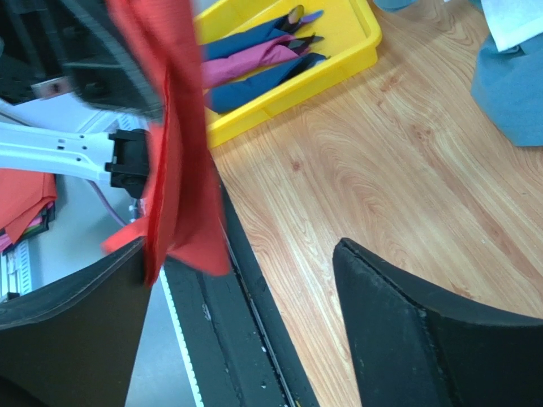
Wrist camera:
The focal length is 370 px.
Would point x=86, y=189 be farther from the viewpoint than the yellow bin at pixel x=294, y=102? yes
